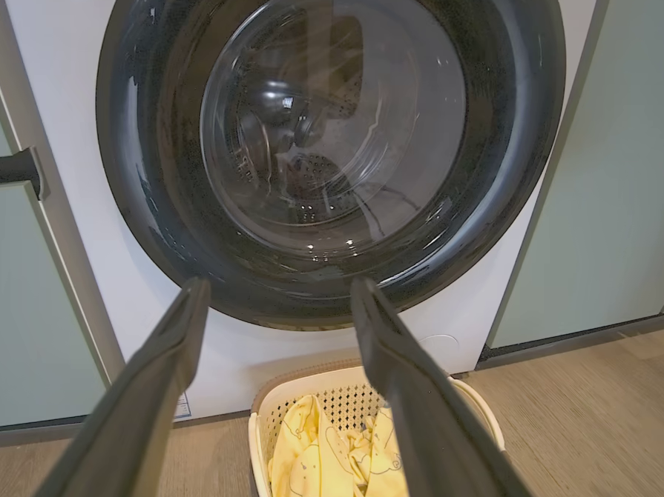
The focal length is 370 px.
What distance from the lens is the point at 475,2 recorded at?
0.34 meters

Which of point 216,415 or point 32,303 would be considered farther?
point 216,415

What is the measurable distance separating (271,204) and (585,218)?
46.6 cm

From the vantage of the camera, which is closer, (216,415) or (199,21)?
(199,21)

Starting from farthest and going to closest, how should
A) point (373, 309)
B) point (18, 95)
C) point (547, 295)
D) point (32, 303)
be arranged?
1. point (547, 295)
2. point (32, 303)
3. point (18, 95)
4. point (373, 309)

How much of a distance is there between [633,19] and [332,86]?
35.2 cm

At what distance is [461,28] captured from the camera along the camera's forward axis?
0.36m

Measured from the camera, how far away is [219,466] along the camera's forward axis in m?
0.56

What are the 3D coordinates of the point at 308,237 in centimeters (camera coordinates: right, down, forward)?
(-3.1, -1.4, 47.5)

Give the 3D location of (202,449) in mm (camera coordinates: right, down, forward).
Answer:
(-212, 333, 582)

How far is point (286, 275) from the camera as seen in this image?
455 mm

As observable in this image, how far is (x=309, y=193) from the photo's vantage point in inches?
17.71

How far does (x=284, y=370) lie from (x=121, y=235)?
0.33 m

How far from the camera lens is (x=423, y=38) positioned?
14.53 inches

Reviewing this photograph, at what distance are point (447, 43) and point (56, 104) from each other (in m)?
0.39

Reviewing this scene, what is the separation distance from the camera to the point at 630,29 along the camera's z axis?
1.418 feet

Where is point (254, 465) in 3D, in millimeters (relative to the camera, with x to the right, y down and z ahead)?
(-88, 249, 412)

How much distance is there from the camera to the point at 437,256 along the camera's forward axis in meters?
0.48

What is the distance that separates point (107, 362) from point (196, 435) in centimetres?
21.3

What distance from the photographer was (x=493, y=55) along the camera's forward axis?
0.38 metres

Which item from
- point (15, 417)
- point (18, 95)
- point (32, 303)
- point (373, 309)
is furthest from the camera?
point (15, 417)

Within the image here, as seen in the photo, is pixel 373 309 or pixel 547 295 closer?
pixel 373 309

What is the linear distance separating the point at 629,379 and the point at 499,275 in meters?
0.42
